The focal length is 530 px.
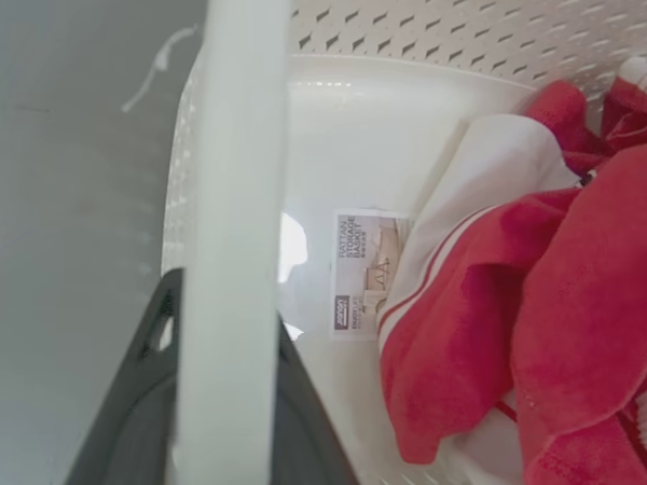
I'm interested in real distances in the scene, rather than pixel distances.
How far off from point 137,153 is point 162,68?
36mm

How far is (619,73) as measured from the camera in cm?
23.6

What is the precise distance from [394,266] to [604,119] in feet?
0.354

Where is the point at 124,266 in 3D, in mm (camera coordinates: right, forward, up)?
(-78, 199, -9)

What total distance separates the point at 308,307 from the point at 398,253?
0.044m

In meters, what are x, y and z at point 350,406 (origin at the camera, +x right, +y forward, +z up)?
(0.011, 0.219, -0.066)

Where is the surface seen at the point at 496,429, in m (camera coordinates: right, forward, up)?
(0.057, 0.195, -0.064)

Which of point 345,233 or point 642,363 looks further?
point 345,233

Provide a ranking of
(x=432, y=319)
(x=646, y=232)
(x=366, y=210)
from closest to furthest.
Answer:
(x=646, y=232) → (x=432, y=319) → (x=366, y=210)

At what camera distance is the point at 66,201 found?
18.7 cm

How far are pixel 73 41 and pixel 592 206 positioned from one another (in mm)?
181

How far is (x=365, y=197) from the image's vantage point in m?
0.230

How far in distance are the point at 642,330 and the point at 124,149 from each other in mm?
174

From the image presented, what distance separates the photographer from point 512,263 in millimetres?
185

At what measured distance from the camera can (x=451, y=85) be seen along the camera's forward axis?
0.237 m

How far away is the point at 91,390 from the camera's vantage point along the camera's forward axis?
19.4 cm

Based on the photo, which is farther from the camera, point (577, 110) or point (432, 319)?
point (577, 110)

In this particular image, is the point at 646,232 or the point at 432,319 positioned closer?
the point at 646,232

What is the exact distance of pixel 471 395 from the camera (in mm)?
185

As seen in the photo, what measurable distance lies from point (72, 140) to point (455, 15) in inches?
5.74

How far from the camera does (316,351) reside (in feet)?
0.711

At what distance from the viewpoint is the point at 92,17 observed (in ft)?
0.621

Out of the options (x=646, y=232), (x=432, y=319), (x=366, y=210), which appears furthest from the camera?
(x=366, y=210)
